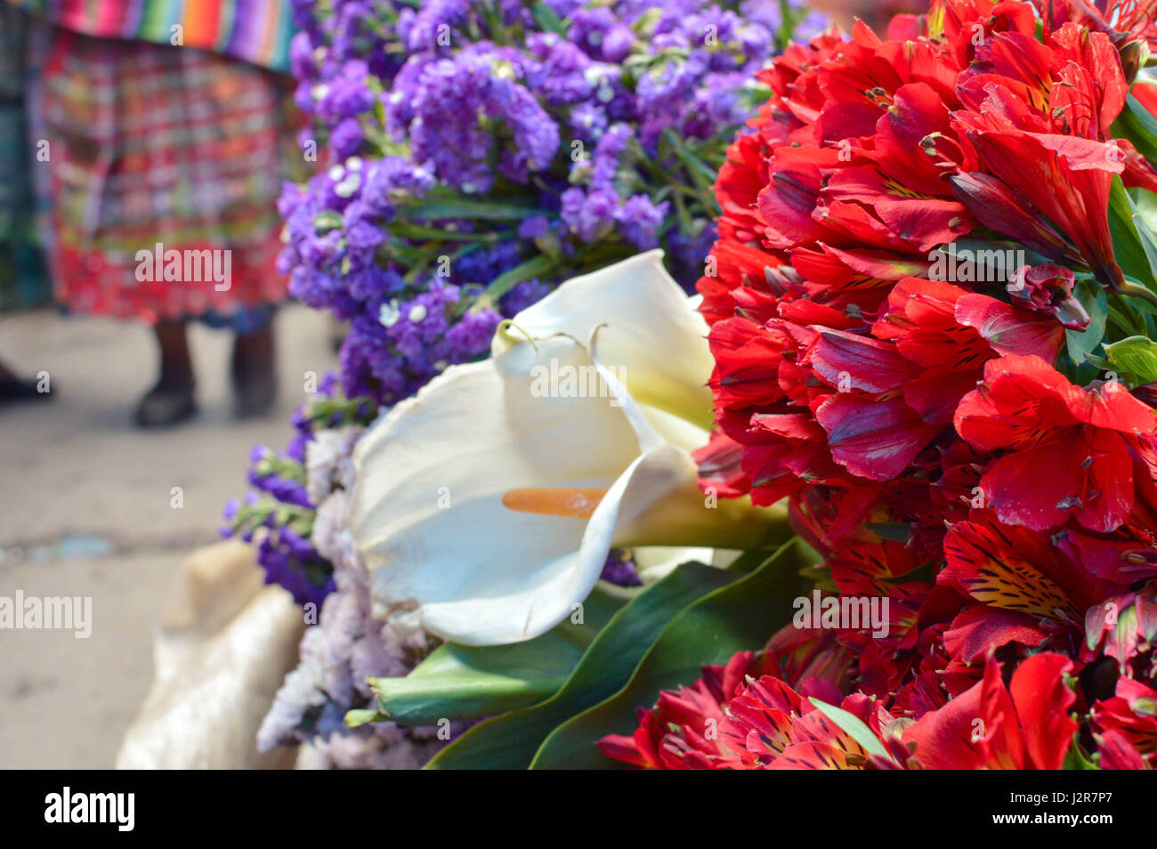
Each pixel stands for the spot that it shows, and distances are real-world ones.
[request] How far does the spot at (379, 184) sit from the spot at (169, 20)? A rough figure will do.
[reply] Approx. 6 feet
[request] How far back from the lens is the spot at (379, 184)? A rough figure will do.
[reply] Approx. 6 feet
[request] Is the gap between the camera and the plaid patterned skirt at (161, 178) smaller than 5 feet? (yes/no)
[reply] No
[request] Give the depth of the spot at (106, 268) relative to the camera. A rough figure will do.
[reply] Approx. 12 feet
[request] depth of the spot at (107, 211)
A rough figure will do.
[reply] Approx. 12 feet
